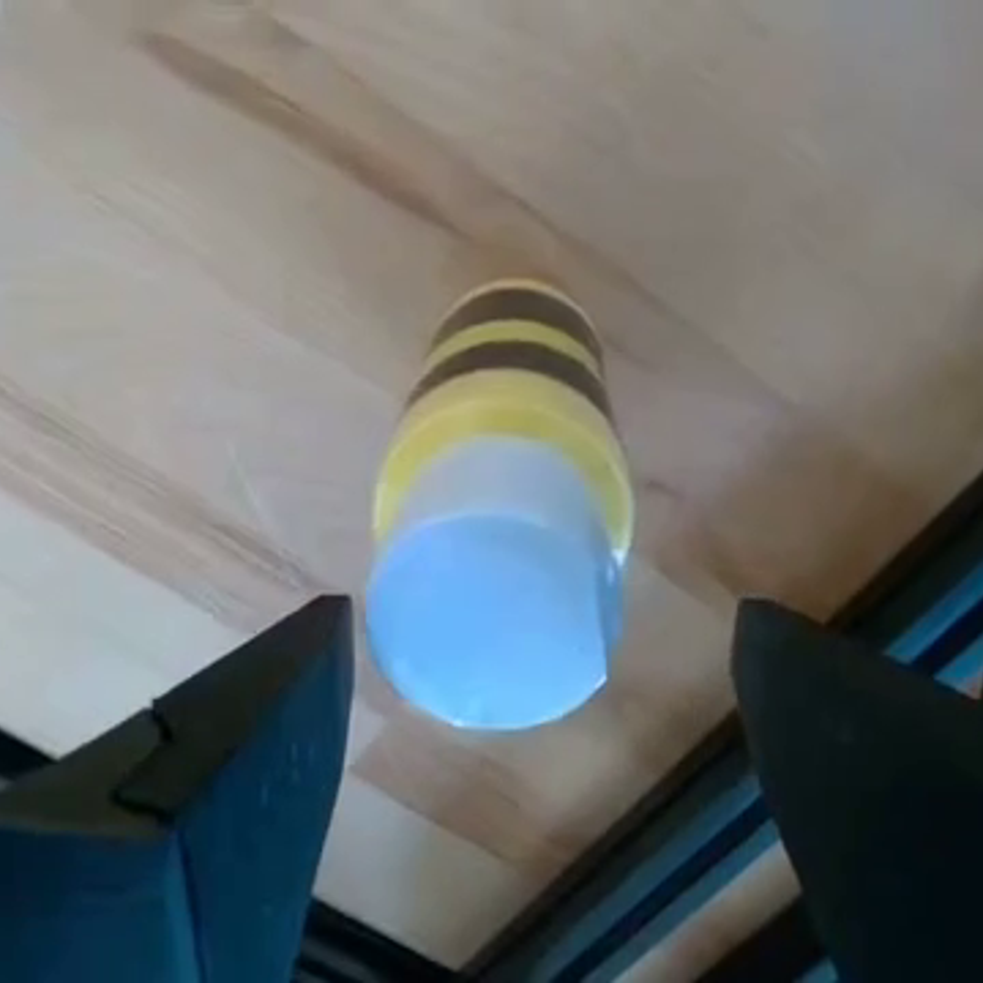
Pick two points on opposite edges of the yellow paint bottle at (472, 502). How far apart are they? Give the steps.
Physical size: about 3.2 cm
Endpoints: (372, 494), (631, 516)
Size in pixels = sqrt((631 - 372)^2 + (516 - 494)^2) = 260 px
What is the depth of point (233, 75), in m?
0.16
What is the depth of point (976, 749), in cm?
6.9
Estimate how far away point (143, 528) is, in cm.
20.4
